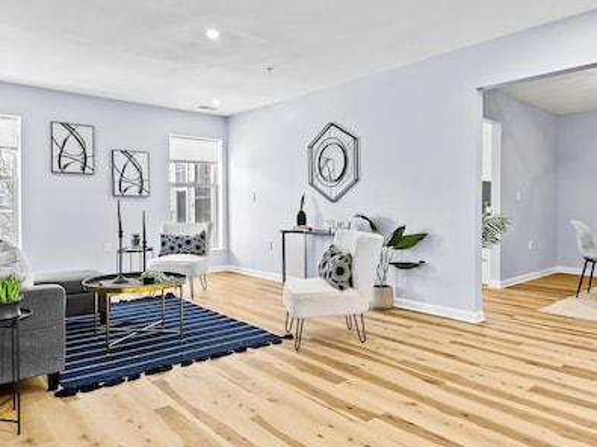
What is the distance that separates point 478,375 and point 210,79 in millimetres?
4315

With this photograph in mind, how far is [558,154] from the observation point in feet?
23.3

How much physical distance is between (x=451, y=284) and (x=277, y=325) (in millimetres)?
1691

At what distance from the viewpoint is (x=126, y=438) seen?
2.35 meters

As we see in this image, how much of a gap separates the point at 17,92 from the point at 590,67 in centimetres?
620

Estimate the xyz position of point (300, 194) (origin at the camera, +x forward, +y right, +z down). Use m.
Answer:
(6.38, 0.04, -0.40)

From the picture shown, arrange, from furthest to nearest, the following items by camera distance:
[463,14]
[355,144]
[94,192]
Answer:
[94,192]
[355,144]
[463,14]

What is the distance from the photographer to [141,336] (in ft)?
13.3

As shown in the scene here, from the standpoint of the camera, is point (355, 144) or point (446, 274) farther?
point (355, 144)

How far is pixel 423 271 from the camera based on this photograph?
183 inches

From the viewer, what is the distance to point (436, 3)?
3.32 m

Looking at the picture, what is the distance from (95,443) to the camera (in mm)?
2313

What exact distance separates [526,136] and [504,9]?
3.51 metres

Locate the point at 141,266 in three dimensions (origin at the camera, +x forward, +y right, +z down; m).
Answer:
(6.96, -2.20, 0.61)

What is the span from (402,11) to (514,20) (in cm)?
91

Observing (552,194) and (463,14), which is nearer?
(463,14)

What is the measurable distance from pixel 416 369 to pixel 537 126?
5.06 m

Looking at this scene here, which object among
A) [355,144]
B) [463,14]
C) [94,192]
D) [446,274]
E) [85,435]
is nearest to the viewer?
[85,435]

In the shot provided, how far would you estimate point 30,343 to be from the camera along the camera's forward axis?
9.45 ft

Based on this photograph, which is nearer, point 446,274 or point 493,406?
point 493,406

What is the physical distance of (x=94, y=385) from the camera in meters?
3.01

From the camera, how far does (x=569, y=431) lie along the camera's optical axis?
2.18m

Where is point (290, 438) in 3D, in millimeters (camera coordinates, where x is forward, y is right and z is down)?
(2258, -27, 1017)
